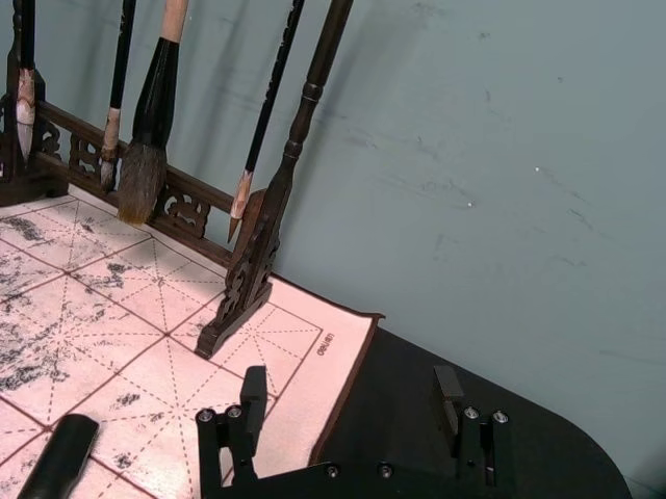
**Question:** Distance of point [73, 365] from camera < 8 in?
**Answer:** no

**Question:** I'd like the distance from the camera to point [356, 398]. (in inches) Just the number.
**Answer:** 12.7

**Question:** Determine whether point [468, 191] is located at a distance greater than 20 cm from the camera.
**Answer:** yes

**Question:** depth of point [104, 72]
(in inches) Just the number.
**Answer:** 17.1

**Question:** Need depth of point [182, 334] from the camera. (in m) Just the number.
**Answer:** 0.321

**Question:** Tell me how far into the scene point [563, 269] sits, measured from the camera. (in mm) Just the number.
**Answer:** 369

